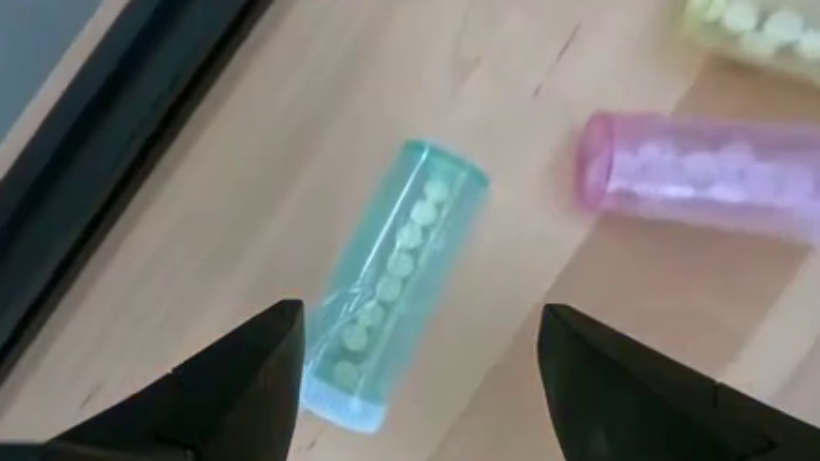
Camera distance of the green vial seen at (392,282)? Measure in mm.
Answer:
144 millimeters or so.
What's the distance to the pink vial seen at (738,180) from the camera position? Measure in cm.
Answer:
13.2 centimeters.
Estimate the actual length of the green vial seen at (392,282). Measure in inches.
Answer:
Roughly 2.8 inches.
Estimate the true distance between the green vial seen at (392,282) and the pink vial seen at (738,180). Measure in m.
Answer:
Just about 0.080 meters.
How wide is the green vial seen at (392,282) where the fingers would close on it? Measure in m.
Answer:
Best guess: 0.025 meters.
